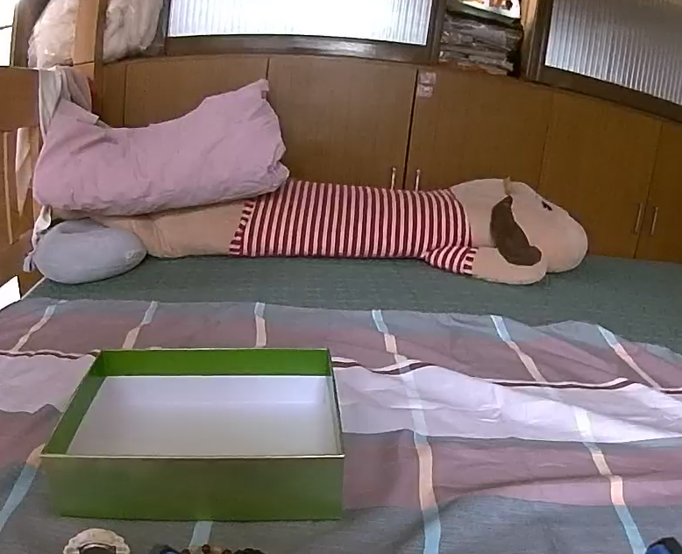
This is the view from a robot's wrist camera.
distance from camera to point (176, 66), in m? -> about 1.302 meters
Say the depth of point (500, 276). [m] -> about 1.116 meters
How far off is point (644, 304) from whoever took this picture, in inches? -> about 42.8 inches
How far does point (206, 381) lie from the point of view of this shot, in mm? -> about 605 millimeters
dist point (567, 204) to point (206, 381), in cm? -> about 121.9 centimeters
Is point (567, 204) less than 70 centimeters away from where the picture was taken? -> no
